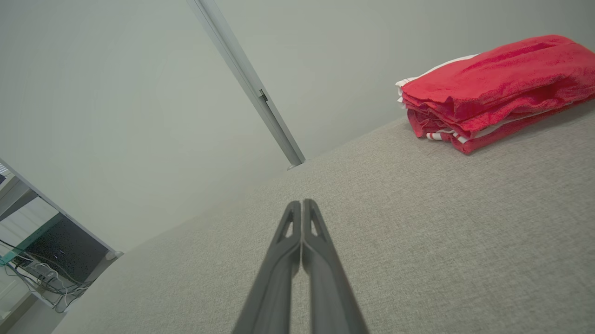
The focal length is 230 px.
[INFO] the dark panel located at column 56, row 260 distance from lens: 158 centimetres
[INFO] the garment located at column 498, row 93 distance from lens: 21 centimetres
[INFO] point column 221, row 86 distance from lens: 69 centimetres
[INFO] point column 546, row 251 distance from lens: 14 centimetres
